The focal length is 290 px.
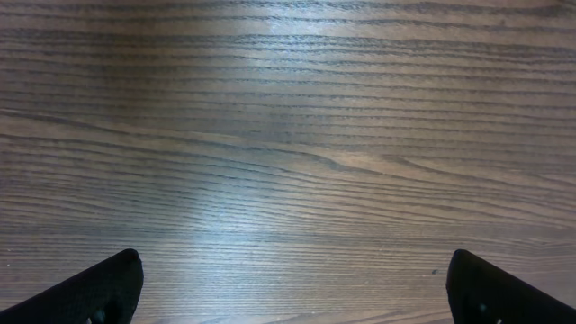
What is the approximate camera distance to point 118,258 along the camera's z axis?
85 mm

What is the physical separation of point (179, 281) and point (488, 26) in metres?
0.283

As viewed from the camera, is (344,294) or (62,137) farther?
(344,294)

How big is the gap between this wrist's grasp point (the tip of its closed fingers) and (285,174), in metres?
0.112

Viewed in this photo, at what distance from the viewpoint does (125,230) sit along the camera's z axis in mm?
198

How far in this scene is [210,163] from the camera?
19.0 cm

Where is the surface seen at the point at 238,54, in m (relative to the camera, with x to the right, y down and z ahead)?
(-0.029, -0.062, 0.167)

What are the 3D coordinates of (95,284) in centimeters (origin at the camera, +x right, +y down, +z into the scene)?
(-4.9, 3.1, 7.4)

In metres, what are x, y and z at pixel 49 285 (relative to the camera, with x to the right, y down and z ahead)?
(-0.169, 0.087, 0.205)

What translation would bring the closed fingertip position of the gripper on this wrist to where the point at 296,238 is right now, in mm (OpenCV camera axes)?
(7, 26, 135)

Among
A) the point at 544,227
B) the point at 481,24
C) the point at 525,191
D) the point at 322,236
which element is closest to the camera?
the point at 481,24

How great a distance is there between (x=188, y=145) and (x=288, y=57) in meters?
0.082

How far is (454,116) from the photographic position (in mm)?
212

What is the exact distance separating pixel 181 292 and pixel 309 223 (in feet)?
0.377

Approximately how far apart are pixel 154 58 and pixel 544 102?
10.91 inches

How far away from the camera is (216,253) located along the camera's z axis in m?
0.221

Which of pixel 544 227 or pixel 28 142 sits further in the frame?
pixel 544 227

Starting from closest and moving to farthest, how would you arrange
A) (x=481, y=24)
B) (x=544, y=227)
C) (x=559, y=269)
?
(x=481, y=24) < (x=544, y=227) < (x=559, y=269)

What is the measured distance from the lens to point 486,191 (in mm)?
249

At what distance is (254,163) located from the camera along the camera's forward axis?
196 millimetres

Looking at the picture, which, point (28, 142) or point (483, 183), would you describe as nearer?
point (28, 142)

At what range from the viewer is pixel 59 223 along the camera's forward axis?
0.187m

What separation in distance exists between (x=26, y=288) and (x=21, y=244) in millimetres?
38

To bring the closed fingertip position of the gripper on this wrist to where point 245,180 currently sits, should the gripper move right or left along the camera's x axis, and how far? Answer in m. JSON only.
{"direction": "left", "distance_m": 0.029}

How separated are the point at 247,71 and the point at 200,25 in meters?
0.034

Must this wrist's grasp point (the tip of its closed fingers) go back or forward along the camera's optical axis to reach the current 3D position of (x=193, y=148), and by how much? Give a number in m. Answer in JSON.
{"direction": "forward", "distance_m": 0.088}

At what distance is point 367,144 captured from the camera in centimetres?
20.7
